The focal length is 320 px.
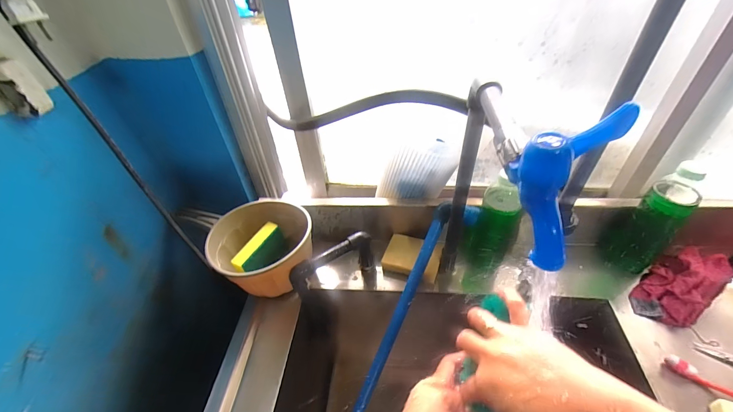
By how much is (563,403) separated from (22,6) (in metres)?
0.520

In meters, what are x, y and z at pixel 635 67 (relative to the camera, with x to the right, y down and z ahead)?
(0.272, -0.140, 0.326)

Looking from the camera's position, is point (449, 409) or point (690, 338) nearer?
point (449, 409)

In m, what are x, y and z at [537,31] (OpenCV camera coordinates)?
(0.268, -0.275, 0.507)

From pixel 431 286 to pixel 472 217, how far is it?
149 mm

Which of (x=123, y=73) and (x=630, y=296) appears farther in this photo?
(x=630, y=296)

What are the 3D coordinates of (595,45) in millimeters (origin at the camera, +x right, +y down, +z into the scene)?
(357, -250, 503)

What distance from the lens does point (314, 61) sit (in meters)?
0.576

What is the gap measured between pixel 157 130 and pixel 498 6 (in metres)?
0.594

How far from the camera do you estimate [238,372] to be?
1.620ft

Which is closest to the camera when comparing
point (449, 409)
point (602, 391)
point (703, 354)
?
point (602, 391)

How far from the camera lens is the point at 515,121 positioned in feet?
1.929

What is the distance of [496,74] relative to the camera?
55.6 centimetres

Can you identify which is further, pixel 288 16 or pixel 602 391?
pixel 288 16

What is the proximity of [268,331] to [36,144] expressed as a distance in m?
0.402

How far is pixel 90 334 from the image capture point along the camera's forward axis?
18.87 inches

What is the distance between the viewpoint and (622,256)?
582mm

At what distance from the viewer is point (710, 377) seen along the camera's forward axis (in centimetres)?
45.7

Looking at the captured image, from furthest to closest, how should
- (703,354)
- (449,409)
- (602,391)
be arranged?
(703,354) > (449,409) > (602,391)

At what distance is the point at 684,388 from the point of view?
44.2 centimetres

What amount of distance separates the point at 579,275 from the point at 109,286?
2.713 ft

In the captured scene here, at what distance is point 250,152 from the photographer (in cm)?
61.7

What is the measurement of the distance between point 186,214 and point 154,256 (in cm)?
9.1
